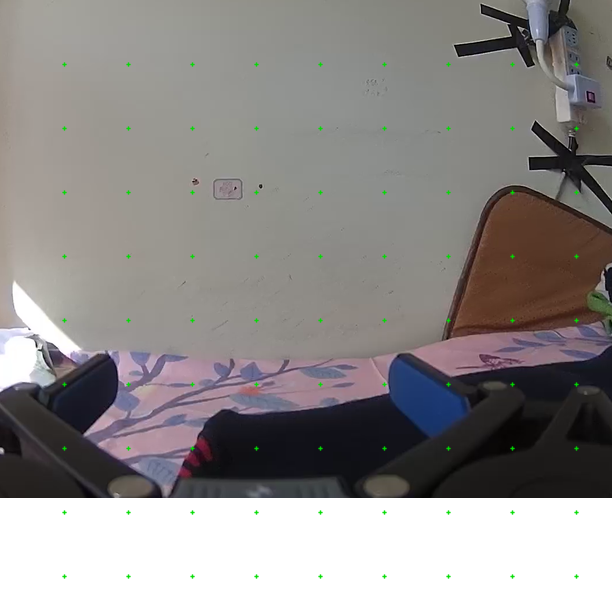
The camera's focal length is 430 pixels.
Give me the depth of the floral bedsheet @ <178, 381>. It's 0.440 m away.
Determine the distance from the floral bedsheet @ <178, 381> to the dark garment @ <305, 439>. Roughly 0.265 m.
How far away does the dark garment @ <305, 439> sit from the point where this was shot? About 0.217 m from the camera.
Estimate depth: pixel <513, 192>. I'd estimate 0.536 m.
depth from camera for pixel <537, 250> It's roughly 0.535 m from the lens.
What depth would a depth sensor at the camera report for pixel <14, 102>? Pixel <14, 102> sits about 0.457 m away.
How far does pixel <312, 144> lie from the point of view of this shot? It's roughly 0.511 m from the lens.
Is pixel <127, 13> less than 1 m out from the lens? Yep.
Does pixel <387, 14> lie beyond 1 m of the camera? Nope.
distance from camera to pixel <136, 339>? Somewhere near 0.498 m.
